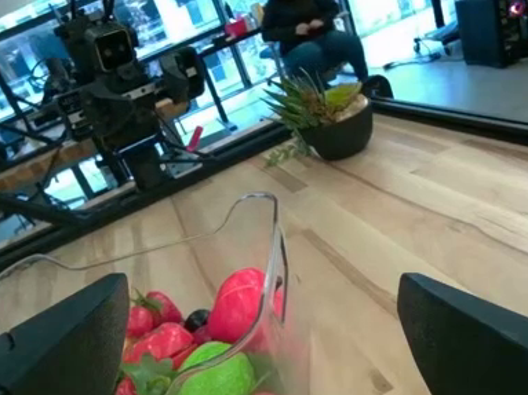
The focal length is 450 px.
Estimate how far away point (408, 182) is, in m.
0.478
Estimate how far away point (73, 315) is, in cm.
8.1
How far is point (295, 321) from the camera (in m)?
0.344
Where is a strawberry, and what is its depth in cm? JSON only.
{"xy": [167, 340], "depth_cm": 30.4}
